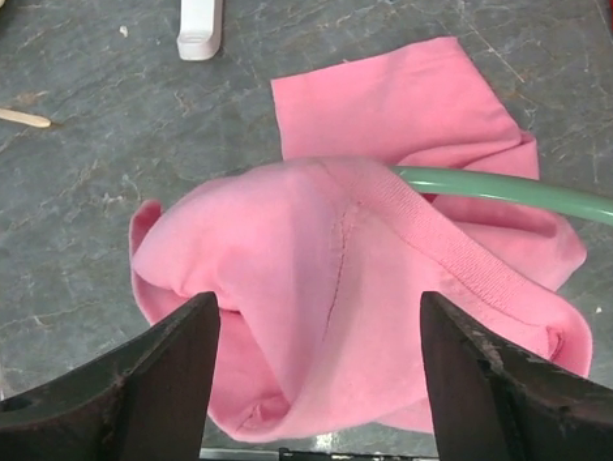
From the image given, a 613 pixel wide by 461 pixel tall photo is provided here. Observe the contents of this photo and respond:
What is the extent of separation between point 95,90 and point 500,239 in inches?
14.58

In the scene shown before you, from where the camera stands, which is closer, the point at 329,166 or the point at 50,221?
the point at 329,166

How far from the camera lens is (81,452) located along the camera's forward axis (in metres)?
0.067

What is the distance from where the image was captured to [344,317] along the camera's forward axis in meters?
0.201

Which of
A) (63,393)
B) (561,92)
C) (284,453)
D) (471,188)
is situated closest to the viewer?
(63,393)

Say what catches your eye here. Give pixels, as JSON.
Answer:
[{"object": "hanger", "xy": [565, 203]}]

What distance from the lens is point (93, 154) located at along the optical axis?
46.9 centimetres

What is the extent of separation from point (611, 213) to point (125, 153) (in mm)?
403

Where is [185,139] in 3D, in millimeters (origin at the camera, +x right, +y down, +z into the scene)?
(-105, -80, 451)

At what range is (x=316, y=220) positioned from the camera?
195 mm

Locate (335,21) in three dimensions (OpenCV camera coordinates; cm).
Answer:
(2.5, -17.3, 42.2)

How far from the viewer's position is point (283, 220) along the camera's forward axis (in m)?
0.201

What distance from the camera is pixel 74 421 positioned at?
2.60 inches

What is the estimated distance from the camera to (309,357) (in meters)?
0.205

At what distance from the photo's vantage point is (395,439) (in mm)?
423

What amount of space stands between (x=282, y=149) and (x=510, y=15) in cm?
21.1

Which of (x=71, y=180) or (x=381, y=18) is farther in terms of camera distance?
(x=71, y=180)

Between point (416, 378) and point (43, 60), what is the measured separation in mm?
449
